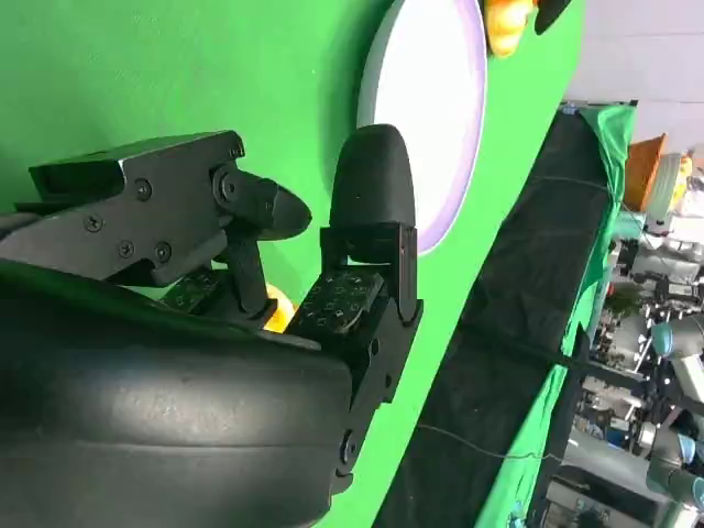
**Is the spot at pixel (392,285) or the spot at pixel (160,479) the nearer one?**
The spot at pixel (160,479).

**Looking at this photo, what's the depth of the spot at pixel (57,429)? Report lengths in meters.**
0.044 metres.

**Tell me the distance from the viewpoint to the spot at pixel (17,131). Report lengths in meters.**
0.136 metres.

**Tell me the distance from the viewpoint to the spot at pixel (340,250). Report lengths in meters.**
0.123 metres.

